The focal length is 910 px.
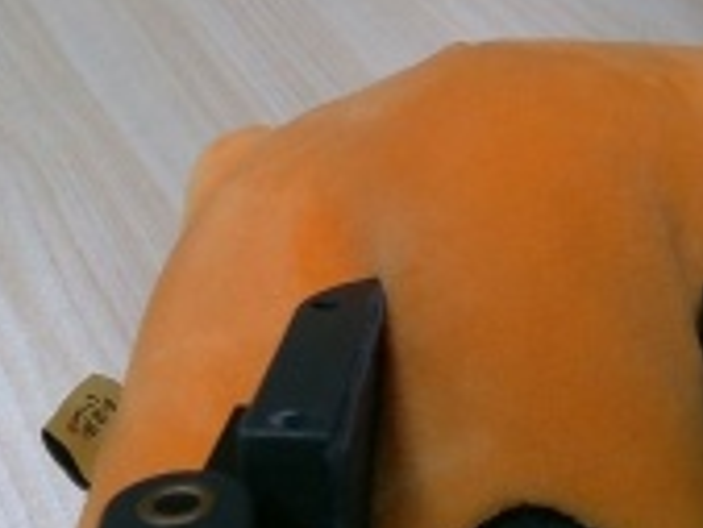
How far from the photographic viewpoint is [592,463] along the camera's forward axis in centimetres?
7.9

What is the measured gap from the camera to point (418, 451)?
0.274 feet

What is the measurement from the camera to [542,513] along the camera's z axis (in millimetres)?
77

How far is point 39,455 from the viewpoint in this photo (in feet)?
0.598

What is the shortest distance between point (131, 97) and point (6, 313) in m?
0.061

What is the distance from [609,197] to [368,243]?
2.8 centimetres

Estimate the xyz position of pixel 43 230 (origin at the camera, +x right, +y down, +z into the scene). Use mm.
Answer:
(-67, -7, 209)

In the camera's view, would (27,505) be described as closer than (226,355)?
No

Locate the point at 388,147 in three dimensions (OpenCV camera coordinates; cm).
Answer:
(0.5, -1.4, 11.3)

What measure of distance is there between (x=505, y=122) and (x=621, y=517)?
49mm

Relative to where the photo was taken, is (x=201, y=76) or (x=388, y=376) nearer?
(x=388, y=376)

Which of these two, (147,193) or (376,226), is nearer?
(376,226)

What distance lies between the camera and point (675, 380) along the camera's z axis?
85 mm

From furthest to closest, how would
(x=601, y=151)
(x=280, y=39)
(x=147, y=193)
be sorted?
1. (x=280, y=39)
2. (x=147, y=193)
3. (x=601, y=151)

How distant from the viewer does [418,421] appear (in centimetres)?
8.5

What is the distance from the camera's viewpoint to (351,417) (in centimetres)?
7.3

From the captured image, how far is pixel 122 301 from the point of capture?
0.651 feet

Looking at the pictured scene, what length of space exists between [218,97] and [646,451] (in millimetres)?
166

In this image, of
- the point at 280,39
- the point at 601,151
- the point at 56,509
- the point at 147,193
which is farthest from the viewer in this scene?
the point at 280,39

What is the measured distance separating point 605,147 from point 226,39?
15.1cm

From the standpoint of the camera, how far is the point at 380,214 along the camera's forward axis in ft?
0.345

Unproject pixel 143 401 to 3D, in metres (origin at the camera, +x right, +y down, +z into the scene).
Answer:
(-0.024, 0.016, 0.108)

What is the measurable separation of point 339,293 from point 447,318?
0.013 m
